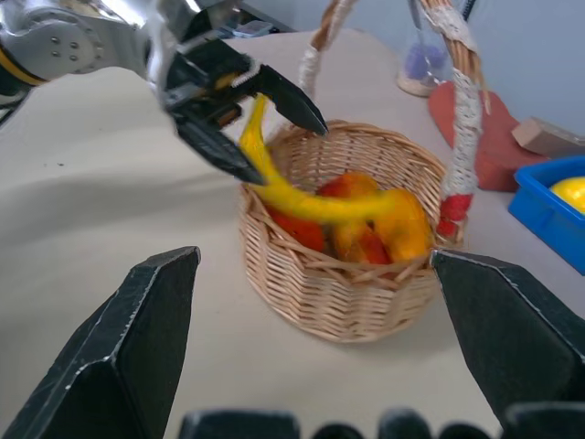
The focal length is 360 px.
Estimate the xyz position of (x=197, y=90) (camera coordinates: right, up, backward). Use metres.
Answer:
(-0.059, 0.083, -0.232)

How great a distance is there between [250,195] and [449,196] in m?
0.140

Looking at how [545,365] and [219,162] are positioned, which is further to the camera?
[219,162]

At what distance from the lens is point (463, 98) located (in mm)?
198

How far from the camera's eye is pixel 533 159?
1.658 ft

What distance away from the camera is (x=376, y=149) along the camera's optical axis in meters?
0.384

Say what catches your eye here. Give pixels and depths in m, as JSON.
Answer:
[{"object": "basket handle", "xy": [461, 83], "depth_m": 0.197}]

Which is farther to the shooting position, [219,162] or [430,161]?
[430,161]

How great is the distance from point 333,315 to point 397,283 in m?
0.057

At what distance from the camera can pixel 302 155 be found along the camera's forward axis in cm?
38.0

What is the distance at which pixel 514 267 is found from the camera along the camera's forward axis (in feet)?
0.246

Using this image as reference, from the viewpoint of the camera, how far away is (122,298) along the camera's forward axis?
0.221 ft

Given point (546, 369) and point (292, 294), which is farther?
point (292, 294)

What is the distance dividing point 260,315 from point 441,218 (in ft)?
0.568

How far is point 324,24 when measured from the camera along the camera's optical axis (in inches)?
10.64

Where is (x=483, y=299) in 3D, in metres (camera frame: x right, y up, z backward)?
(0.043, -0.018, -0.079)

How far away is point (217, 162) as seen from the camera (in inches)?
8.78

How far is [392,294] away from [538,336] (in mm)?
188
